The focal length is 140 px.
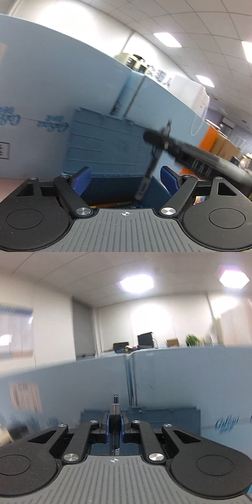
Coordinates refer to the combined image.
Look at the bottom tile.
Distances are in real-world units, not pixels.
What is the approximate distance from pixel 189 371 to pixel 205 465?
17.8 centimetres

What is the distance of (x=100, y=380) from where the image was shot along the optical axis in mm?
262

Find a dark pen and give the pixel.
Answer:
(114, 426)

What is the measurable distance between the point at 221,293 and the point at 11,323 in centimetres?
470.6

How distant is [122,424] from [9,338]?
2.183m

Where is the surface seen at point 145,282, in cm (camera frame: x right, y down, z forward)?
(46.7, -206.3, 261.7)

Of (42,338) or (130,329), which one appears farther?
(130,329)

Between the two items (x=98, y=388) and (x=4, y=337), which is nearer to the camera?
(x=98, y=388)

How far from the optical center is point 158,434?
0.085 meters

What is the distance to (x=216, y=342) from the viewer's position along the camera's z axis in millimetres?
3106

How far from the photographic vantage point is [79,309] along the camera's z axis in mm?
3185

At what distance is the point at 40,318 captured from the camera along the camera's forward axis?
6.648ft

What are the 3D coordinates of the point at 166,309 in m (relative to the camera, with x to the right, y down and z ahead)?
(1.098, -1.779, 3.407)

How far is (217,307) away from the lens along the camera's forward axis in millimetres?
2917

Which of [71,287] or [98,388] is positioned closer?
[98,388]

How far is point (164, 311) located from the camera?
3430 mm

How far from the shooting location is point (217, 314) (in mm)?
2960

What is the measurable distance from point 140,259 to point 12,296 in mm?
2086
